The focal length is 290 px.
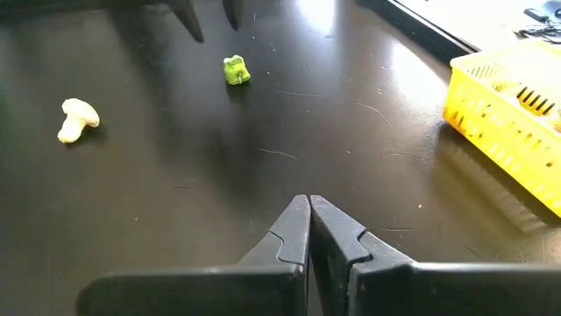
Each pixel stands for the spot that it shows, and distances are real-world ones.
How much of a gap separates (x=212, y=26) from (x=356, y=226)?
1.320 feet

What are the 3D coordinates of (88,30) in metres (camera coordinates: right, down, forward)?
(-0.274, -0.177, 0.385)

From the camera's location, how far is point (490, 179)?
23.6 cm

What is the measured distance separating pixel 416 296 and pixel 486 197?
237 millimetres

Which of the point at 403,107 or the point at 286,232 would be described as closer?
the point at 286,232

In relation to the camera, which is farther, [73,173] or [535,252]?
[73,173]

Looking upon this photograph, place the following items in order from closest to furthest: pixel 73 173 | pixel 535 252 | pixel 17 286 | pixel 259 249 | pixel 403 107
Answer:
pixel 259 249
pixel 17 286
pixel 535 252
pixel 73 173
pixel 403 107

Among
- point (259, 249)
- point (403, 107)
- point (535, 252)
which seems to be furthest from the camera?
point (403, 107)

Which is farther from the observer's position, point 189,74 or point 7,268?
point 189,74

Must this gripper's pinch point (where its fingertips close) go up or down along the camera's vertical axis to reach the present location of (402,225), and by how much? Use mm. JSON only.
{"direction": "down", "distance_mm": 30}

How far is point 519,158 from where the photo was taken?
0.220 m

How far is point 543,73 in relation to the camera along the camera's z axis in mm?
265

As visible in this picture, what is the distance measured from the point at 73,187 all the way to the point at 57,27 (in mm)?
309

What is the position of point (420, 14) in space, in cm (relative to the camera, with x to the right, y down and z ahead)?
(18.6, -20.3, 39.6)

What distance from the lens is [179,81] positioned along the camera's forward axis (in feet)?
1.017

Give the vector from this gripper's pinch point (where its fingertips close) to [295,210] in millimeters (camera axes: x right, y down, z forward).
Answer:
(-8, -3, -21)

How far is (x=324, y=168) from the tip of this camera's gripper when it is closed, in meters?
0.130

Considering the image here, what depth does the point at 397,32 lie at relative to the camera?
0.406 meters

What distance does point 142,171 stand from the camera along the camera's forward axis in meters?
0.228

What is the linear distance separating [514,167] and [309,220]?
22.7 centimetres

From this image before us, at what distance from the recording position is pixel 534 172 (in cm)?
21.3

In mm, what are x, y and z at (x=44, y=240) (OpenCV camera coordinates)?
(-164, 54, 190)

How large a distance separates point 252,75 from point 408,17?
9.89 inches

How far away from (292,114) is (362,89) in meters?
0.090

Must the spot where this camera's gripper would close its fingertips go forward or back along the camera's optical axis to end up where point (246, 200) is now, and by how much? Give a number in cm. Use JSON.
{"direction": "forward", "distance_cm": 10.6}

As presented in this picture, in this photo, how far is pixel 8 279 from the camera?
0.174 metres

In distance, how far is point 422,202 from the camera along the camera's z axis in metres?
0.222
